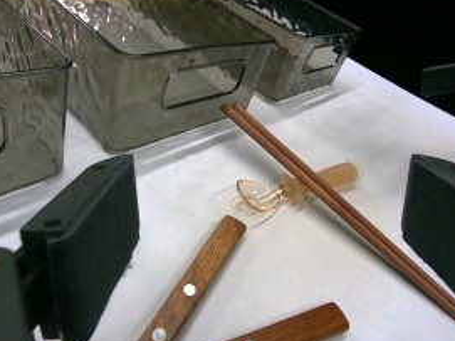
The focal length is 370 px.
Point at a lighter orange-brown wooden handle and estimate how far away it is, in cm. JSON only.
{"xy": [190, 291], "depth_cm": 17.8}
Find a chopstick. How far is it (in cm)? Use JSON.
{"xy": [400, 262], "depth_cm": 24.5}
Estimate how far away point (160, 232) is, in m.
0.21
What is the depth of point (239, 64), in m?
0.30
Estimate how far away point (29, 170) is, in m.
0.20
